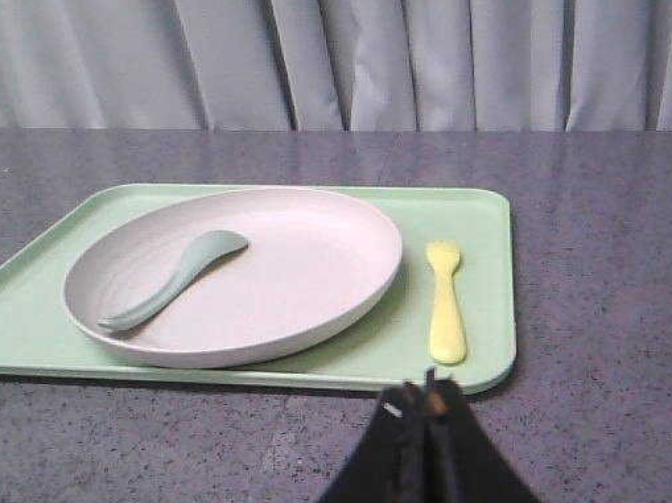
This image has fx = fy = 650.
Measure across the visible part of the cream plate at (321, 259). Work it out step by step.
Physical size ≈ 21.6 cm
Edge pixels: (67, 311), (401, 244)
Size in the image = sqrt((401 - 67)^2 + (311 - 244)^2) = 341 px
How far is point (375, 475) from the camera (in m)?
0.083
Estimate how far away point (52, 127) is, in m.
0.836
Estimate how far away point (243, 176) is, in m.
0.668
